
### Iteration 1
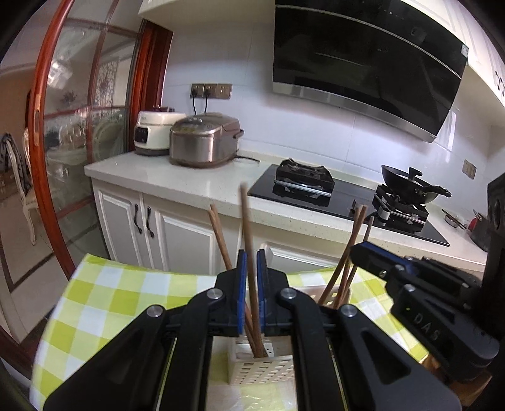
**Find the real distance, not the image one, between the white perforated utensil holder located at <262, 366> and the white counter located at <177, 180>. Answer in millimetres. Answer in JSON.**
{"answer_mm": 581}

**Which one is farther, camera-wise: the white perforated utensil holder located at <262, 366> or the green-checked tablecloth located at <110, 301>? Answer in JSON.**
{"answer": "green-checked tablecloth"}

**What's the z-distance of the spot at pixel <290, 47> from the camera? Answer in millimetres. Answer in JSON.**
{"answer_mm": 597}


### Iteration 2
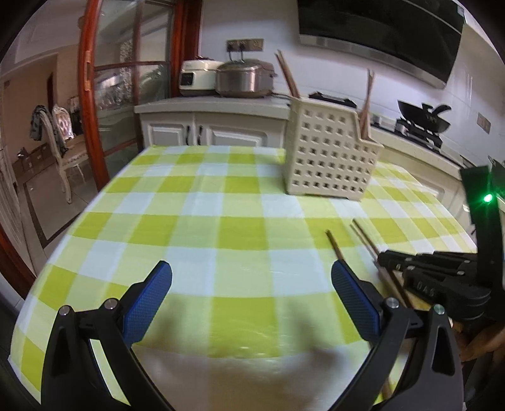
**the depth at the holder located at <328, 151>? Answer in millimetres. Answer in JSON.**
{"answer_mm": 257}

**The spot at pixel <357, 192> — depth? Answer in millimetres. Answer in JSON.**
{"answer_mm": 294}

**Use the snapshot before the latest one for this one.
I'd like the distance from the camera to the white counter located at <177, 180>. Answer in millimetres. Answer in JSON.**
{"answer_mm": 602}

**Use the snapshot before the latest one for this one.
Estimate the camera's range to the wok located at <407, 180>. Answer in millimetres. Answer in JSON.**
{"answer_mm": 539}


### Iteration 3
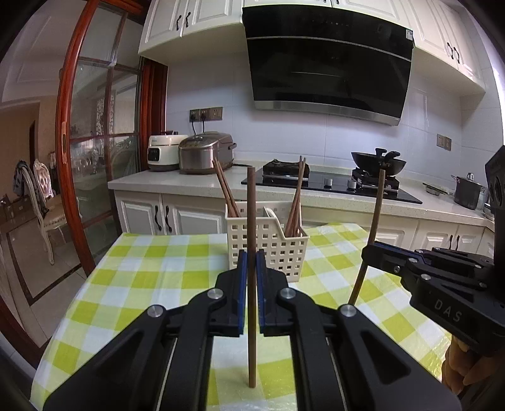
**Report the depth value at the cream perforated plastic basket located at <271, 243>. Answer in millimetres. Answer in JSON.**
{"answer_mm": 330}

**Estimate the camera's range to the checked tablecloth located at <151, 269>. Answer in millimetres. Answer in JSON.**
{"answer_mm": 386}

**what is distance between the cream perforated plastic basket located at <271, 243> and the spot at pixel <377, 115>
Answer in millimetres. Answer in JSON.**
{"answer_mm": 1070}

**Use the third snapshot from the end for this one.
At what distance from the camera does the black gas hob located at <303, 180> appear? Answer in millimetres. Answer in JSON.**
{"answer_mm": 661}


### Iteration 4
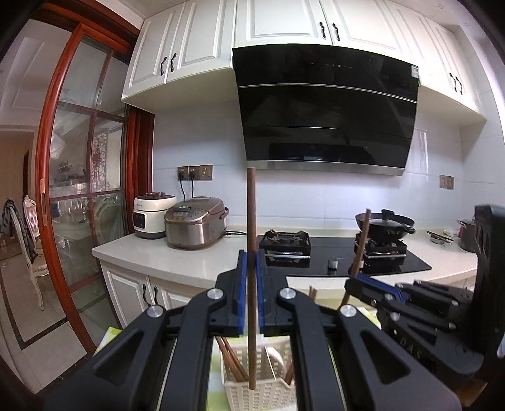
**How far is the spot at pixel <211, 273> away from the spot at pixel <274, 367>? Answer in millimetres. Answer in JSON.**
{"answer_mm": 426}

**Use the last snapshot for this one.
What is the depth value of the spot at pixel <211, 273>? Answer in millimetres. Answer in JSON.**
{"answer_mm": 638}

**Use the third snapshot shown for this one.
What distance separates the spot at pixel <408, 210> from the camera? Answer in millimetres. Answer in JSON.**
{"answer_mm": 553}

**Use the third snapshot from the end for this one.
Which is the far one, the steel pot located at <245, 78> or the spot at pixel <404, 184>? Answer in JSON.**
{"answer": "steel pot located at <245, 78>"}

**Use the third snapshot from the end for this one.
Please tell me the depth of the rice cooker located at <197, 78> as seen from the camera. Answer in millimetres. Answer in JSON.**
{"answer_mm": 854}

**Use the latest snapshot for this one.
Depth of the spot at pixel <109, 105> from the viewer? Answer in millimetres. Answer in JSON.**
{"answer_mm": 891}

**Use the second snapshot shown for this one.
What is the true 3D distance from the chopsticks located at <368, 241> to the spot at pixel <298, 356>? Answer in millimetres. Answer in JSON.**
{"answer_mm": 175}

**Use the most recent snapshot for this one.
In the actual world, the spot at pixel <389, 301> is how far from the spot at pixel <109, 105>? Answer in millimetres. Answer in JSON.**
{"answer_mm": 1493}

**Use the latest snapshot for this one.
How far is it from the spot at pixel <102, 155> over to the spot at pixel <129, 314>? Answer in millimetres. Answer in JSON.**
{"answer_mm": 960}

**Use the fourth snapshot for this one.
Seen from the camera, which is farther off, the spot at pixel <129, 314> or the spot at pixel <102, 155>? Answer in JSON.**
{"answer": "spot at pixel <102, 155>"}

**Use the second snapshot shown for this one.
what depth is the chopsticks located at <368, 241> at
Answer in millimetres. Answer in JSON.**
{"answer_mm": 225}

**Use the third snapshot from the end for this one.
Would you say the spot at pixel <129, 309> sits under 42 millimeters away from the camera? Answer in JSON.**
{"answer": false}

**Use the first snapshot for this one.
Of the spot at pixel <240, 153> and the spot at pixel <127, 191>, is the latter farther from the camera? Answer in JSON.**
{"answer": false}

